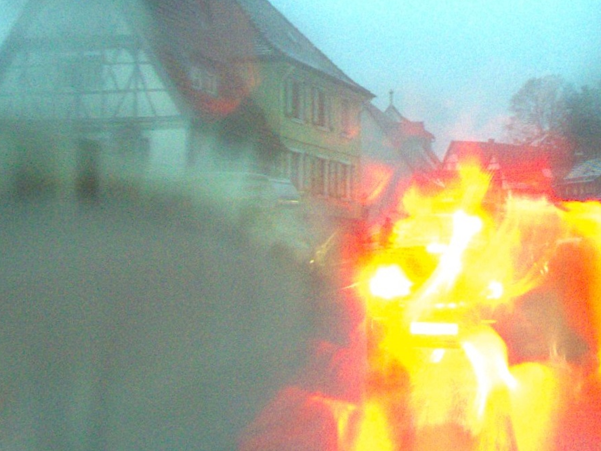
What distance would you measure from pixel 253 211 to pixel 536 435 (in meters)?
21.4

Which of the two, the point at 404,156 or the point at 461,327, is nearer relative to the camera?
the point at 461,327

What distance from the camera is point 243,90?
1684 inches

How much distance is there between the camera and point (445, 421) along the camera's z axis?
1159 centimetres

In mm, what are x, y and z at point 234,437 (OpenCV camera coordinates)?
(-499, 1541, 8447)

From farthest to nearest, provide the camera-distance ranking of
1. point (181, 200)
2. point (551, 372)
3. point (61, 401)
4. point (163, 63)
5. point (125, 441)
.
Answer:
point (163, 63) > point (181, 200) > point (551, 372) > point (61, 401) > point (125, 441)

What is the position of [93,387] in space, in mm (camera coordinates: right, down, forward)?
(-2014, 1516, 11001)

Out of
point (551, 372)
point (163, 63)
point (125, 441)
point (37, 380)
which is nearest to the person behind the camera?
point (125, 441)

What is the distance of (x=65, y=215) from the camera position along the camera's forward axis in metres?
30.2

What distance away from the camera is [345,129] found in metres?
50.0

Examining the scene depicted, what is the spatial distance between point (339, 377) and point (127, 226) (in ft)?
63.6

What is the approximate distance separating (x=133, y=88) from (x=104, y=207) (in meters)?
7.16

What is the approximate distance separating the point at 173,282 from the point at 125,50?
32.7ft

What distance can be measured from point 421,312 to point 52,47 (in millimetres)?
28230

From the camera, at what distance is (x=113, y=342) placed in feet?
48.7

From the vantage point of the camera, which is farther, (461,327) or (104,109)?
(104,109)

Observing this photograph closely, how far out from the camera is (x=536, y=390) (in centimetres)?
1122

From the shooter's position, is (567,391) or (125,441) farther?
(567,391)

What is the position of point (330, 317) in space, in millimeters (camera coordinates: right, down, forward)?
(323, 939, 11825)

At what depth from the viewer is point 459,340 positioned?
38.1 feet

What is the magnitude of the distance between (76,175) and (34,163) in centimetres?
240

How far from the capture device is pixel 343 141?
163 ft

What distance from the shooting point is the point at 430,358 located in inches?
458
